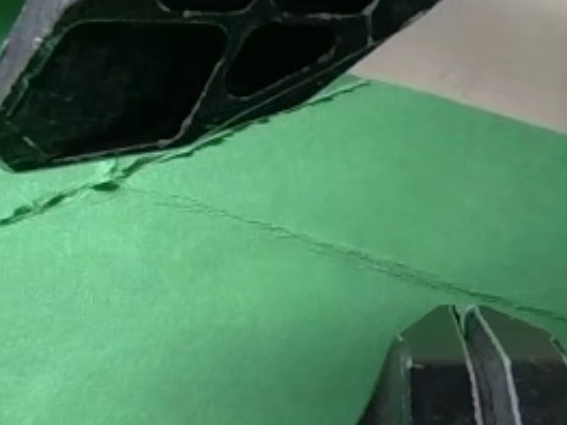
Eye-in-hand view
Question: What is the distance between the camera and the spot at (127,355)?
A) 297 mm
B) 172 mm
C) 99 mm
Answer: C

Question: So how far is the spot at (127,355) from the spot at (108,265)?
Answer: 13 mm

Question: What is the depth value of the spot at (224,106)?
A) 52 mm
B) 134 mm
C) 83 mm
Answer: C

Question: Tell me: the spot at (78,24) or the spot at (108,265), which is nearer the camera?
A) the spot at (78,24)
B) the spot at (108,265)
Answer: A

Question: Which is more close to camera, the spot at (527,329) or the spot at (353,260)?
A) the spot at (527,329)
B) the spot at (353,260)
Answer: A

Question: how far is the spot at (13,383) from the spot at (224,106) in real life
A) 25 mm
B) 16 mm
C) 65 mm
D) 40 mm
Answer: D

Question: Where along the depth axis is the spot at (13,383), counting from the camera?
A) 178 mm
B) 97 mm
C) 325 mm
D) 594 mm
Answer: B

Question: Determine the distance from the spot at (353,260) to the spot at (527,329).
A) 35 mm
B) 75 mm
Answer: A

